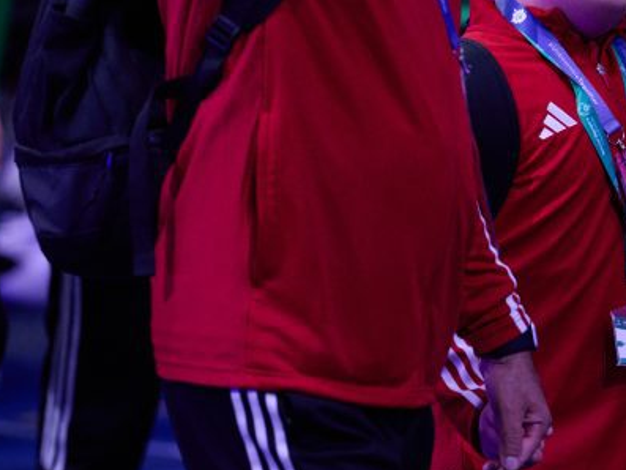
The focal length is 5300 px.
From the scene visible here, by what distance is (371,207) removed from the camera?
6.54 meters

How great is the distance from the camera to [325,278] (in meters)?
6.51

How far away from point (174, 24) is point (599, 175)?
4.24ft

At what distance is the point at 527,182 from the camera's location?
7705 mm

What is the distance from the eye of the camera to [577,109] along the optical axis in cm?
777

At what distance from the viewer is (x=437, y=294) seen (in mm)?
6739

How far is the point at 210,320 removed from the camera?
657cm

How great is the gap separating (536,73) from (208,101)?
4.31 ft

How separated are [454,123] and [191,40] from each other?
1.25ft

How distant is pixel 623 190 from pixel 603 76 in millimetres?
228

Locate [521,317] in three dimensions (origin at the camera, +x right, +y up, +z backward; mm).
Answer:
(282, -112, -7170)

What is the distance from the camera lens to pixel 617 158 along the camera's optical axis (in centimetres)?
777

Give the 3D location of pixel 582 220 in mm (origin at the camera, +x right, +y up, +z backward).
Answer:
(394, 22, -7731)

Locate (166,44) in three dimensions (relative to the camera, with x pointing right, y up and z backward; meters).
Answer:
(-0.19, 0.24, -6.73)

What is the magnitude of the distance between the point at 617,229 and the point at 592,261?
9 cm

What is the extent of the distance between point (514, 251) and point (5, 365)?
10.2m

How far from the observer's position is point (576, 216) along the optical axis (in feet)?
25.3

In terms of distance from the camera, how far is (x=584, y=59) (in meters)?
7.89

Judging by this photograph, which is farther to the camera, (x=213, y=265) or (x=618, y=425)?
(x=618, y=425)

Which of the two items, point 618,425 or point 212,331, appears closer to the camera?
point 212,331
